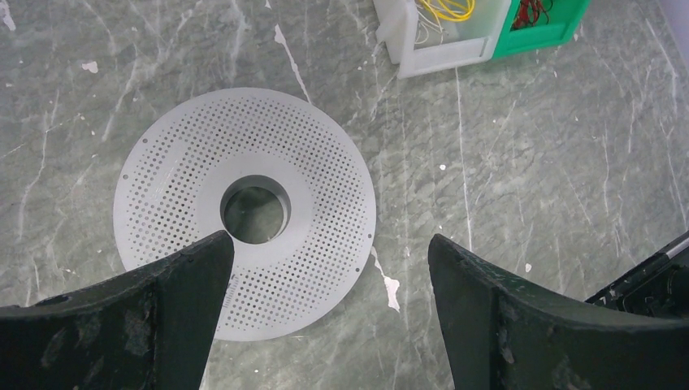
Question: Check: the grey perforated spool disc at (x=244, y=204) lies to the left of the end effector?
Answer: yep

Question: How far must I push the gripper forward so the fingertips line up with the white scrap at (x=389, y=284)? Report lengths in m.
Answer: About 0.080 m along the axis.

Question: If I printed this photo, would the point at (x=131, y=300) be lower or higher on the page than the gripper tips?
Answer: In the photo, the point at (x=131, y=300) appears lower than the gripper tips.

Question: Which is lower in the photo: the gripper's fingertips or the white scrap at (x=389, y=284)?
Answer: The white scrap at (x=389, y=284) is lower in the photo.

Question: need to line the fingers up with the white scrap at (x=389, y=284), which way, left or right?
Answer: I'm going with right.

